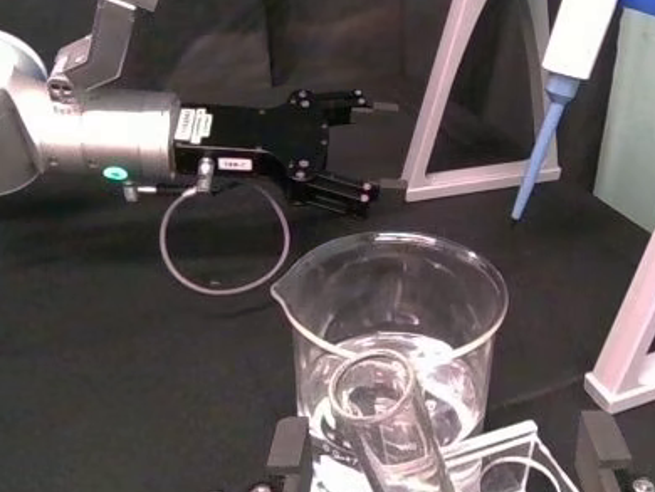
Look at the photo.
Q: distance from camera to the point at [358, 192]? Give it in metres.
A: Roughly 0.414 m
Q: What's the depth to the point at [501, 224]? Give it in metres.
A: Roughly 0.558 m
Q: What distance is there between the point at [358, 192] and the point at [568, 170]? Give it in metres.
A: Roughly 0.634 m
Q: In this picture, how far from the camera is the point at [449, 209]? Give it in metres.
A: Roughly 0.581 m
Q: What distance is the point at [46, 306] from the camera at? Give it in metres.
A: Roughly 0.468 m
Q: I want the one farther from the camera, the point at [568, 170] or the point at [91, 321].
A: The point at [568, 170]
